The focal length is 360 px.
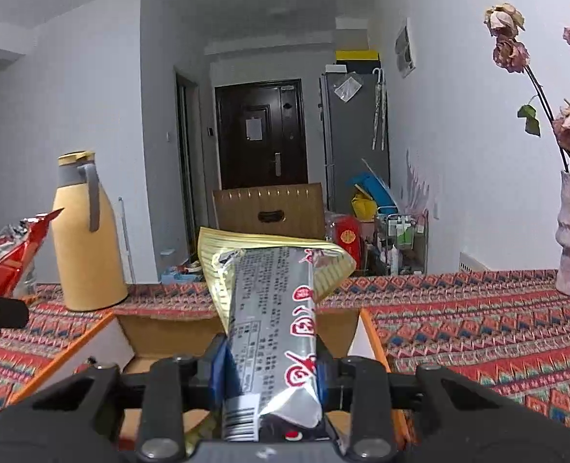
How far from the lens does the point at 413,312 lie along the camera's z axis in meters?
0.56

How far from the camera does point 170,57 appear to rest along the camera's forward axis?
3211mm

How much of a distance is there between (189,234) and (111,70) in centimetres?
189.8

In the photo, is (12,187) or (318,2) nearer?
(12,187)

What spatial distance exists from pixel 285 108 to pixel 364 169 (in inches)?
84.57

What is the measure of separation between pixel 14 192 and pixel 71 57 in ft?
4.72

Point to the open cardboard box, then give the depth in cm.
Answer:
(150, 339), 44.2 cm

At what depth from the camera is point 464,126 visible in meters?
1.41

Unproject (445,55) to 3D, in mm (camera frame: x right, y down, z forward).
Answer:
(780, -860, 1478)

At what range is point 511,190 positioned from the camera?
105.7 centimetres

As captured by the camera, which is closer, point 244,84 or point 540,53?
point 540,53

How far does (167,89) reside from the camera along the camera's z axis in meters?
3.17

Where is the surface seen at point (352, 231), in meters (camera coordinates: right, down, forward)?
(0.389, -0.003, 2.068)

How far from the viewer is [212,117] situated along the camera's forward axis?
15.337 feet

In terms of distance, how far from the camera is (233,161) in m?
4.93

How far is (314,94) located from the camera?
15.363 feet

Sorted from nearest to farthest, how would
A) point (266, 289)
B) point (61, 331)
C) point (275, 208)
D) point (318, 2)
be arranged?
point (266, 289) → point (61, 331) → point (275, 208) → point (318, 2)

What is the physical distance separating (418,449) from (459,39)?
1681 millimetres
